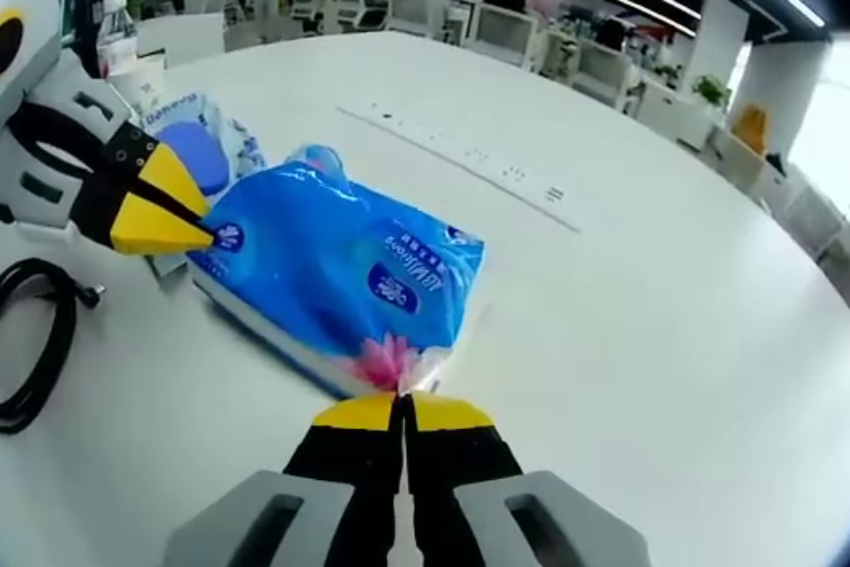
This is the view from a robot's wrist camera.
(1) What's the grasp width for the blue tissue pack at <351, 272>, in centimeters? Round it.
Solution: 8 cm
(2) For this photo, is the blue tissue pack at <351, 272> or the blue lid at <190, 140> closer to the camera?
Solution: The blue tissue pack
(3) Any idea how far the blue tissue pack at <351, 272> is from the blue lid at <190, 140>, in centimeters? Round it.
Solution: 23 cm
